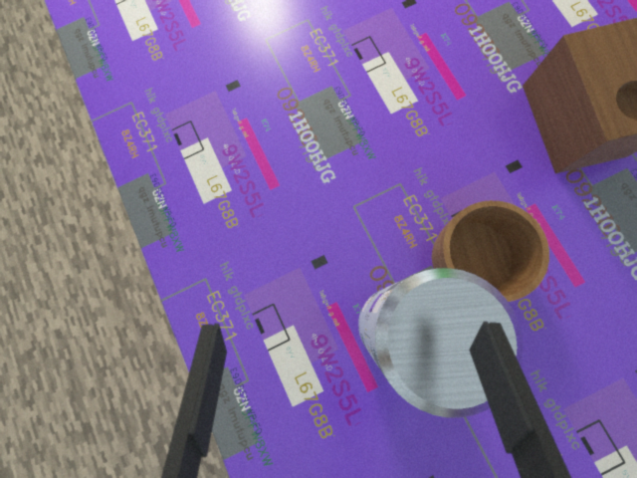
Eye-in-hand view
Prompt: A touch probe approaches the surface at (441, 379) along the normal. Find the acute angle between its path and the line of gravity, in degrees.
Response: About 0°.

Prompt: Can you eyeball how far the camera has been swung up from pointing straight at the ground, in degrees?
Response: About 11°.

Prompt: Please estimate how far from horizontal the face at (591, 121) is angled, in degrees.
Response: About 90°.

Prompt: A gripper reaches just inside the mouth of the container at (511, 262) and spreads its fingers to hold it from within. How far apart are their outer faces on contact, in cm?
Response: About 5.6 centimeters.

